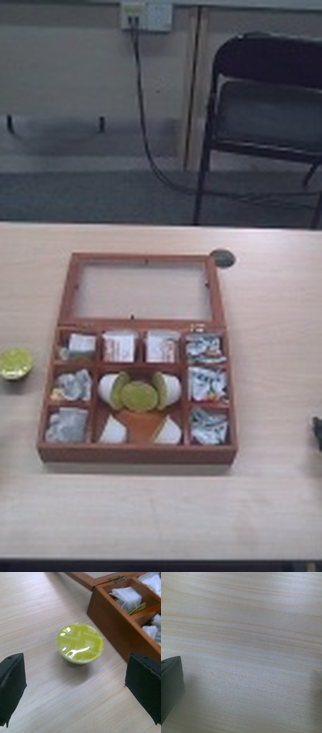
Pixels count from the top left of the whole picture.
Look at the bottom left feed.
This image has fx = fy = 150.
How wide do my fingers need to spread to hold the green capsule located at (x=80, y=643)?
A. 5.1 centimeters
B. 21.7 centimeters
C. 2.5 centimeters
D. 10.5 centimeters
A
